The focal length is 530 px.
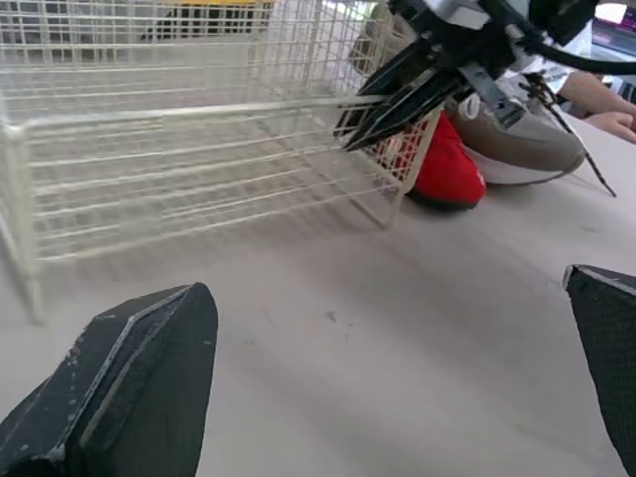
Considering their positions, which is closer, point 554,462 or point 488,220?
point 554,462

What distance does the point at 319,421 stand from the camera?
0.23 meters

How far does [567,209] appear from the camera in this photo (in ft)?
1.51

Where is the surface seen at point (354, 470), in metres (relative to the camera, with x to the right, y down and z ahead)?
(0.015, 0.094, 0.208)

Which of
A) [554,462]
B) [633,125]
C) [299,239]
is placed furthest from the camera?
[633,125]

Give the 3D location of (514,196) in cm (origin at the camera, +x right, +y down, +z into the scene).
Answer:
(17.6, -3.7, 46.3)

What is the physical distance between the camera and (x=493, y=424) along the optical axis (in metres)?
0.24

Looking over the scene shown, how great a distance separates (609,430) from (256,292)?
221 mm

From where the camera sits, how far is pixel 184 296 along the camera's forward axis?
83 millimetres

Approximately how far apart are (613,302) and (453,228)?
0.31 meters

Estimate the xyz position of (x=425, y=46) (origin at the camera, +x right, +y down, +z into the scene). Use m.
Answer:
(0.061, -0.109, 0.301)

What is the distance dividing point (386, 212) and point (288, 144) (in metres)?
0.10

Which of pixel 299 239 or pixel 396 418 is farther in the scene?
pixel 299 239

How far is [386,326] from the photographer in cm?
28.8

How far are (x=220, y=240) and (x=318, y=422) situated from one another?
136 millimetres

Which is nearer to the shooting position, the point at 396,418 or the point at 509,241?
the point at 396,418

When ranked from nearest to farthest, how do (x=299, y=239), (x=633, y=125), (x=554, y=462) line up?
(x=554, y=462) → (x=299, y=239) → (x=633, y=125)

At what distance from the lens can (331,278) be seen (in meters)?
0.31

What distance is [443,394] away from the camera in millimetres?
253

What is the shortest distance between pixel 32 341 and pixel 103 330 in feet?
0.62

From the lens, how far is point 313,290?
30.1 centimetres

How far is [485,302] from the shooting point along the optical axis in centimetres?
32.5

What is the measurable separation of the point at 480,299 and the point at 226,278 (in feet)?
0.51
